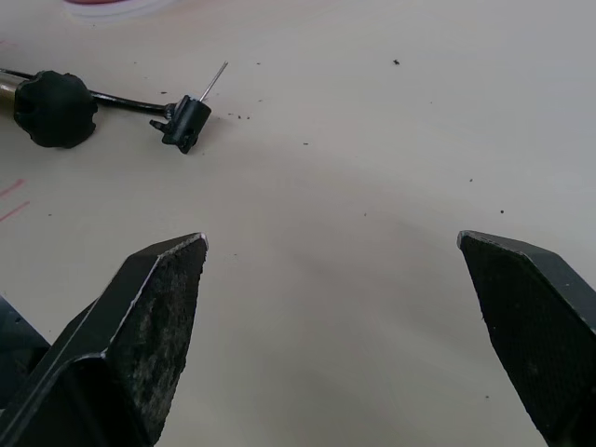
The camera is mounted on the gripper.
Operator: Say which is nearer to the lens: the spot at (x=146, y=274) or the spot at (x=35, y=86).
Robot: the spot at (x=146, y=274)
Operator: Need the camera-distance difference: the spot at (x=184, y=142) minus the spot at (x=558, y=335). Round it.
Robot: The spot at (x=184, y=142) is farther by 15 centimeters.
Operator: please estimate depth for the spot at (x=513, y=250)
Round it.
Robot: Approximately 8 centimeters.
